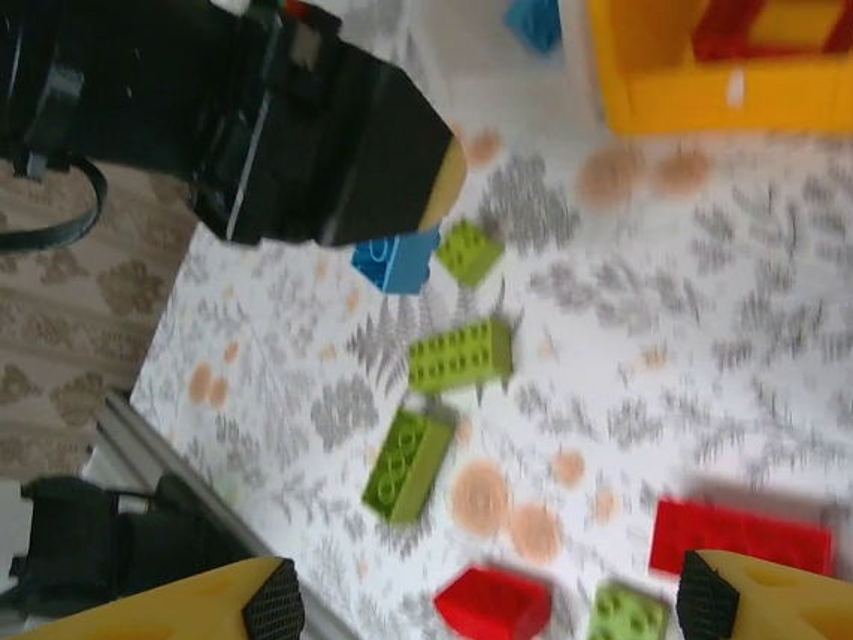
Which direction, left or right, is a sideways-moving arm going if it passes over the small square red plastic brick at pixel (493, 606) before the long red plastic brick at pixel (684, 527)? Right
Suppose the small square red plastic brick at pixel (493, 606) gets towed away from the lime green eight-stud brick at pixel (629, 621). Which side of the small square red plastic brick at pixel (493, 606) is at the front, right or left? Left
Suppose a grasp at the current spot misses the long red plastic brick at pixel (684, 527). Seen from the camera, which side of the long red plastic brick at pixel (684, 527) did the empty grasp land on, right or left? Left
